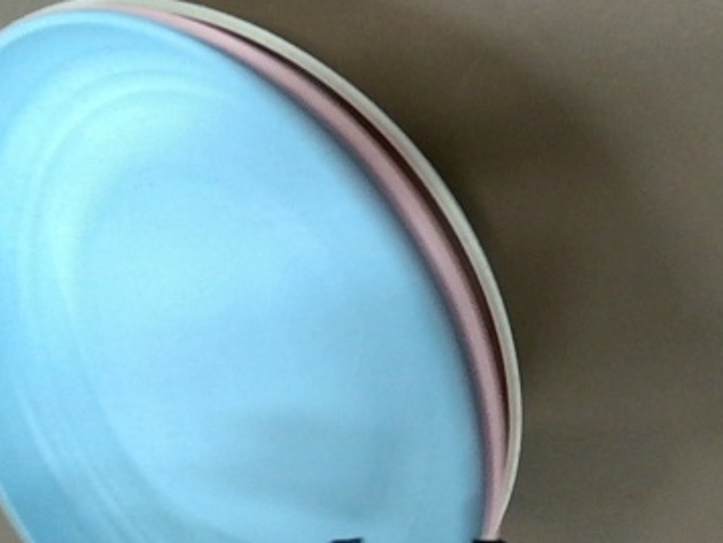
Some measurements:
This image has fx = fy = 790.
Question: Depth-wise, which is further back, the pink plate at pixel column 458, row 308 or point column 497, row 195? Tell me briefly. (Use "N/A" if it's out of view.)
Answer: That would be point column 497, row 195.

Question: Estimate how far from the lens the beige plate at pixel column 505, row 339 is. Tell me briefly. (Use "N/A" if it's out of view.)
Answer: Depth: 17.6 cm.

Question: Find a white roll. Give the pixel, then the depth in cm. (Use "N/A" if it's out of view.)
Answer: N/A

